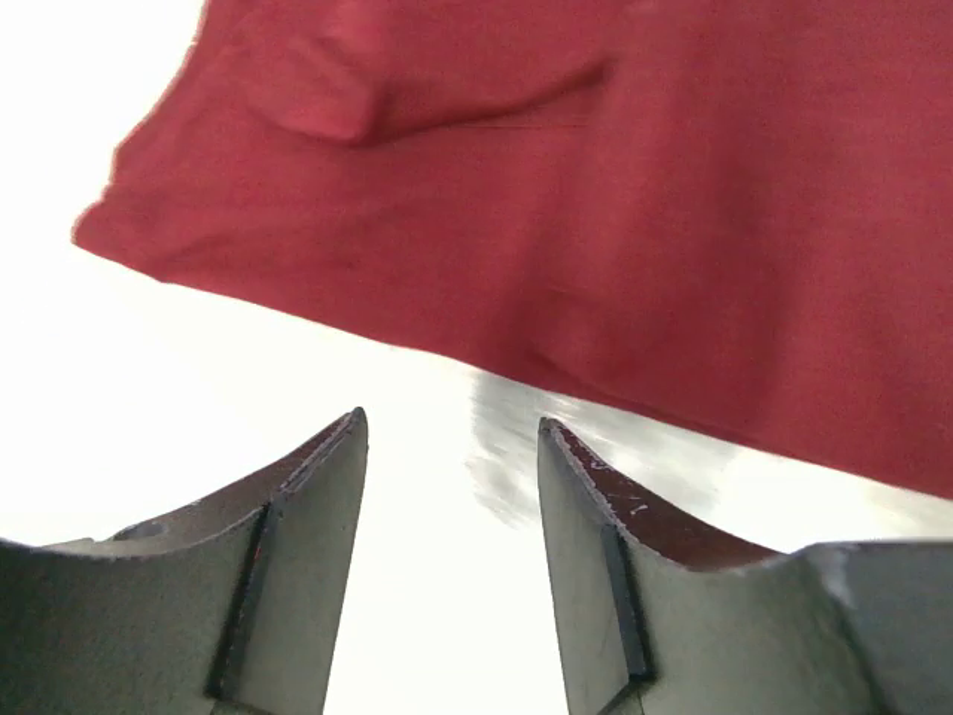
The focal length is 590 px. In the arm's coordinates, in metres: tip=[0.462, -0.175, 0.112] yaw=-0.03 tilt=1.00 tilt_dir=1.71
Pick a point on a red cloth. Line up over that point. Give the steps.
Red cloth: at (673, 209)
Where the gripper would land: (516, 427)
Offset right in the image ≈ 0.063 m
Offset up in the image ≈ 0.086 m
Image right, in the arm's axes = (cos(yaw), sin(yaw)) = (cos(-0.03), sin(-0.03)) = (1.000, -0.030)
Image up, in the arm's axes = (-sin(yaw), cos(yaw)) = (0.030, 1.000)
Move = offset right × image right + offset up × image up = 0.063 × (1.000, -0.030) + 0.086 × (0.030, 1.000) = (0.066, 0.084) m
Goal = tip + move = (0.462, -0.175) + (0.066, 0.084) = (0.528, -0.091) m
Distance to move = √(0.066² + 0.084²) = 0.107 m
Lined up before the move (within 0.02 m)? 0.107 ≥ 0.02, so no
